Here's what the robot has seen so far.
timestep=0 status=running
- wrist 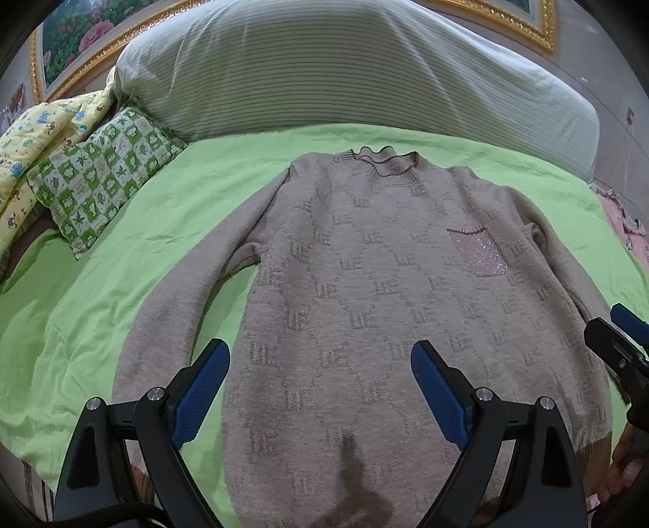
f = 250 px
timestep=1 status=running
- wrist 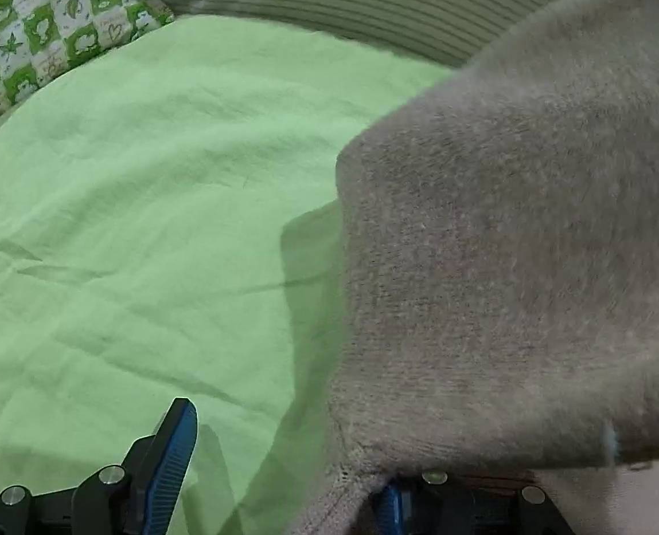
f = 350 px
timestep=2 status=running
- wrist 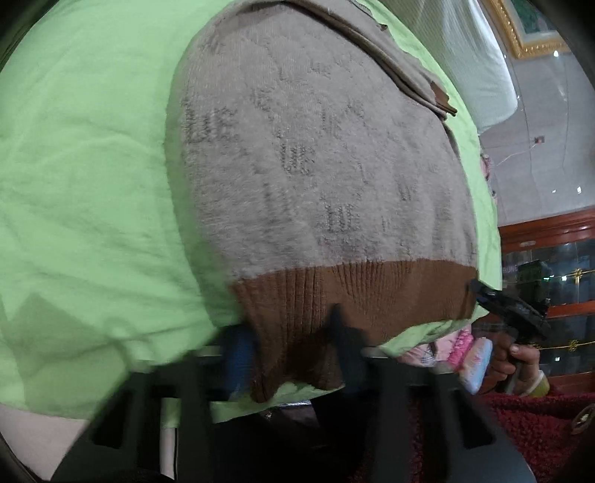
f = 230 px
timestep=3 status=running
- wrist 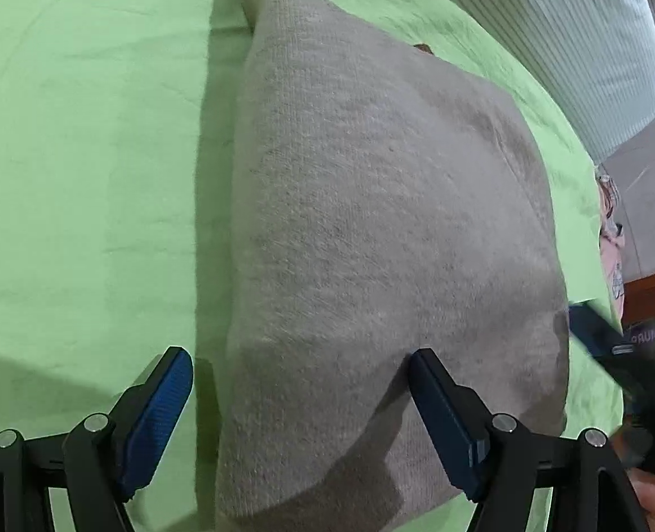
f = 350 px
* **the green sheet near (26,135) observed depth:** 8.5cm.
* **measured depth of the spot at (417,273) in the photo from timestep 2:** 17.1cm.
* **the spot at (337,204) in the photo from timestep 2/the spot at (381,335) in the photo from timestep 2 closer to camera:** The spot at (337,204) in the photo from timestep 2.
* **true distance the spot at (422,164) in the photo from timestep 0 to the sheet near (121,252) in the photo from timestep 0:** 46.9cm.
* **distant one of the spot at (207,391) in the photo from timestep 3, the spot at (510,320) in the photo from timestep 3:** The spot at (510,320) in the photo from timestep 3.
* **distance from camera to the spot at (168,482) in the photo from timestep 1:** 7.1cm.
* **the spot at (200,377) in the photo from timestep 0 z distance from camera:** 8.2cm.
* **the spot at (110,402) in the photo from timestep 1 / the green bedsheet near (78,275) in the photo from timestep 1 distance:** 6.8cm.
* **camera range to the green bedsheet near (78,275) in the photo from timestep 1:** 13.9cm.
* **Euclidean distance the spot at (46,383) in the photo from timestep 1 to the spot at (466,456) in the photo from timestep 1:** 15.9cm.
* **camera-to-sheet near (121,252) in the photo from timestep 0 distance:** 28.1cm.
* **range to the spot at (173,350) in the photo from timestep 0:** 19.7cm.
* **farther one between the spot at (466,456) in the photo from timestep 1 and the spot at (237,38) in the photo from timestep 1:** The spot at (237,38) in the photo from timestep 1.
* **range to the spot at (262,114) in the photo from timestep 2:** 10.8cm.
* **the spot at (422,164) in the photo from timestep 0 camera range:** 32.4cm.
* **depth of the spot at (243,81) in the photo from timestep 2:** 10.4cm.
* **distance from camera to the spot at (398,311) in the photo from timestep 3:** 11.5cm.
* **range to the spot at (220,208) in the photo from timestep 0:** 32.9cm.
